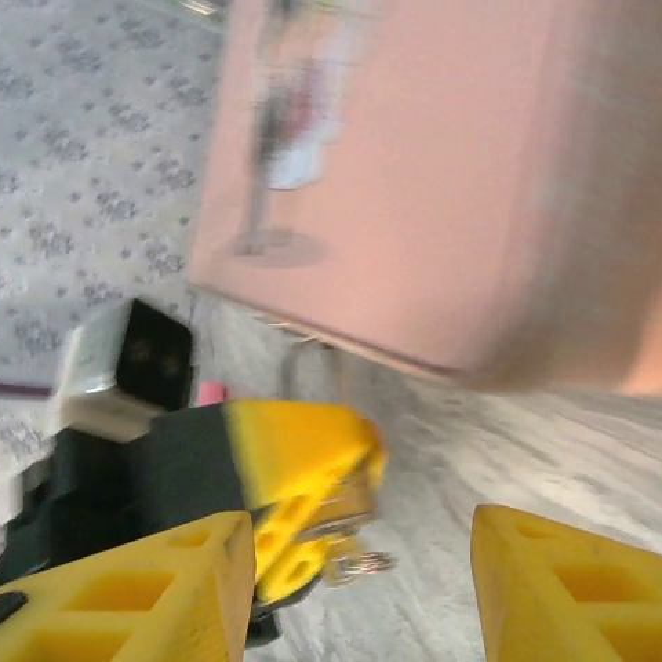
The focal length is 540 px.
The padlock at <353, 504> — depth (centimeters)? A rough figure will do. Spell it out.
Seventeen centimetres.
